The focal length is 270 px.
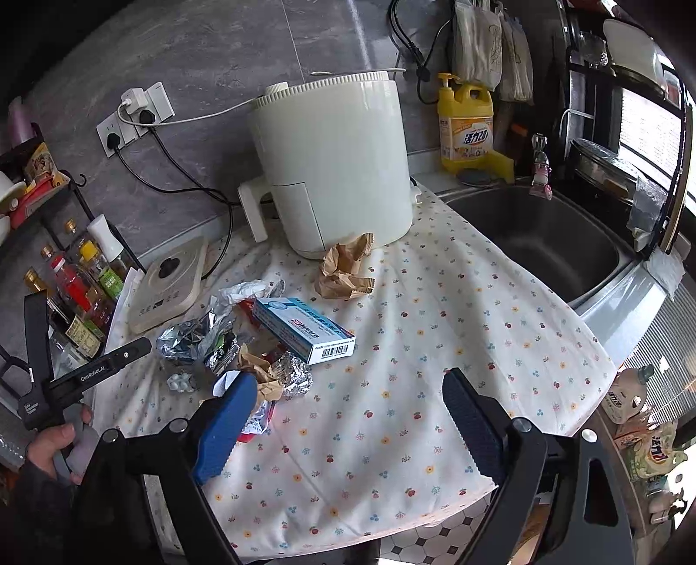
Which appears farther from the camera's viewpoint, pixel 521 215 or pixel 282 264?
pixel 521 215

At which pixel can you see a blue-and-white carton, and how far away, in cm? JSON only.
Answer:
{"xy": [305, 330], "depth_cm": 25.5}

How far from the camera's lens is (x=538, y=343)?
0.761 feet

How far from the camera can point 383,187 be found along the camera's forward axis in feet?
1.076

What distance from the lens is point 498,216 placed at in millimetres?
531

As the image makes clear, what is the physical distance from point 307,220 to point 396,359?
211mm

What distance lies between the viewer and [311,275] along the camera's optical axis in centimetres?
38.7

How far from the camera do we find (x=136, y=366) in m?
0.329

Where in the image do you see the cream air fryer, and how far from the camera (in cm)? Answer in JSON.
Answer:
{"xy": [331, 161], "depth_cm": 28.8}

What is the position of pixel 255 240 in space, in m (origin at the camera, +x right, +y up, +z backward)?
(-0.162, 0.101, -0.443)

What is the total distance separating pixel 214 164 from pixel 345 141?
334 mm

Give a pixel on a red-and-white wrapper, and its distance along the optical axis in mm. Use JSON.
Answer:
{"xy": [257, 422], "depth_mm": 216}

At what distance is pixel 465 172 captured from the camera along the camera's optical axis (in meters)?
0.519

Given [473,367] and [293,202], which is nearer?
[473,367]

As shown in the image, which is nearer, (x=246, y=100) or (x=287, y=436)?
(x=287, y=436)

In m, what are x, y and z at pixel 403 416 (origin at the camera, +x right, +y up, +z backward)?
(0.052, -0.110, -0.227)

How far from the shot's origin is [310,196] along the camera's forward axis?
1.043 feet

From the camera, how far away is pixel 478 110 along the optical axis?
16.91 inches

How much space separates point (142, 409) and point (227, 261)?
304mm

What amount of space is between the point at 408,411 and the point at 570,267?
0.521 metres
